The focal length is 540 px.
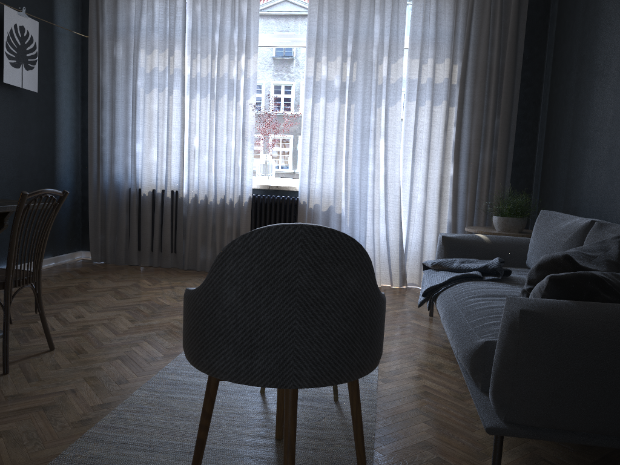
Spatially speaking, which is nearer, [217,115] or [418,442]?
[418,442]

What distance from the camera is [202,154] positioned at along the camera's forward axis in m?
4.91

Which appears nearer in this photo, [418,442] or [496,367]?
[496,367]

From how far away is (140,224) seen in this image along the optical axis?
16.8 feet

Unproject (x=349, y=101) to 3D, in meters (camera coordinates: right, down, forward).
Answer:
(0.34, -1.21, 4.66)

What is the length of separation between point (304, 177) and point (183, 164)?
1128 mm

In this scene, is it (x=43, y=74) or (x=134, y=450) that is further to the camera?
(x=43, y=74)

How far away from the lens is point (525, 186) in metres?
4.74

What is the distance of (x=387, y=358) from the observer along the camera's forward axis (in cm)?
283

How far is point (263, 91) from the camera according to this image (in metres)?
5.19

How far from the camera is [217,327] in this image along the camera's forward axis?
148cm

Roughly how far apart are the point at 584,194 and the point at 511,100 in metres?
1.32

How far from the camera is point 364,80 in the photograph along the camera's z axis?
466cm

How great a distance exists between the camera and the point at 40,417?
198 cm

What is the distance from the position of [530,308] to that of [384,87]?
347 cm

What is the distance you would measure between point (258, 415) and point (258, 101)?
3749 mm

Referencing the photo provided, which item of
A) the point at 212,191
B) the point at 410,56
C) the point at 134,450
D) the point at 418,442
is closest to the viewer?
the point at 134,450

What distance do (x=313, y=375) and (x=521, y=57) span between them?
3.98 meters

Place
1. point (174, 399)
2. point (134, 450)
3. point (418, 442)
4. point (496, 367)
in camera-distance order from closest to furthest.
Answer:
point (496, 367)
point (134, 450)
point (418, 442)
point (174, 399)

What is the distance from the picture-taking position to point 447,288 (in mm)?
2947

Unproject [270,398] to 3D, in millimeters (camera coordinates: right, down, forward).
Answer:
(-165, 658, 2240)

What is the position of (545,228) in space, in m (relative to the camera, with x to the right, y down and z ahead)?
(1.36, -0.07, 3.11)

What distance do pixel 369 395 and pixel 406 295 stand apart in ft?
7.21
